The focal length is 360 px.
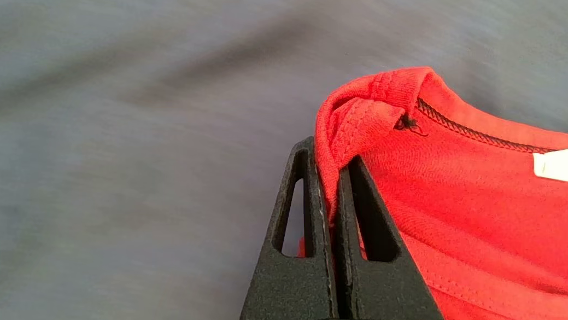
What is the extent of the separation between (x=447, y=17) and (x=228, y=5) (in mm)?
114

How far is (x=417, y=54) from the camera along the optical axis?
17.9 centimetres

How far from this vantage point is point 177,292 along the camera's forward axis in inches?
5.37

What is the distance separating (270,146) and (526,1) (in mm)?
173

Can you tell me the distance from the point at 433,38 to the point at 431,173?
0.271 feet

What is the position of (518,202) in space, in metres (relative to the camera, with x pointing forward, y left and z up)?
(0.144, -0.096, -0.017)

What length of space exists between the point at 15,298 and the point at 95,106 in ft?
0.24

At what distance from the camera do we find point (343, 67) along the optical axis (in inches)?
6.69

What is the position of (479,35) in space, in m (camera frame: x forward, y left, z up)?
(0.189, -0.105, 0.067)

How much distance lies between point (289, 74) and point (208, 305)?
0.10 meters

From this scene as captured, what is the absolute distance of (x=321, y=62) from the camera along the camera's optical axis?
16.8 centimetres

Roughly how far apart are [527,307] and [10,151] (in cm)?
20.6

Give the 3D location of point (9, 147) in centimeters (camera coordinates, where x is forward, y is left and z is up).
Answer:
(13.6, 10.4, 0.5)

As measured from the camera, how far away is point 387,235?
3.54 inches

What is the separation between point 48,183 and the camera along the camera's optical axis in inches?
5.34

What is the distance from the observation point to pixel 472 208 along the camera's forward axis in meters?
0.14

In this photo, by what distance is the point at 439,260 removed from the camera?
13.7 cm

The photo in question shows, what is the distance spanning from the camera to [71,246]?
0.435ft
